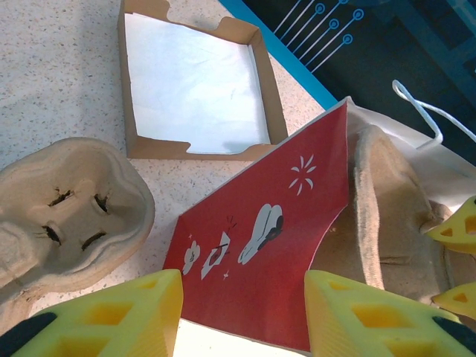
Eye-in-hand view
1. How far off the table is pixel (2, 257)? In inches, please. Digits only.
3.7
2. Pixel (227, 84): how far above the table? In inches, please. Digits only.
0.9
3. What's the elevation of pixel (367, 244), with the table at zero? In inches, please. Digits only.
10.3
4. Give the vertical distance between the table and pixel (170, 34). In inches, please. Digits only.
1.1
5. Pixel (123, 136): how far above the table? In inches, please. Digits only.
0.0
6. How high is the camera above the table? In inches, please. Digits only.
13.1
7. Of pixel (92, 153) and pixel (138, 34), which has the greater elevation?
pixel (92, 153)
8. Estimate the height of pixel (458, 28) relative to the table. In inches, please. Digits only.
8.6
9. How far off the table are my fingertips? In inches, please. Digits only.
9.7
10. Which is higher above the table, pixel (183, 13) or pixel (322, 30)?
pixel (322, 30)
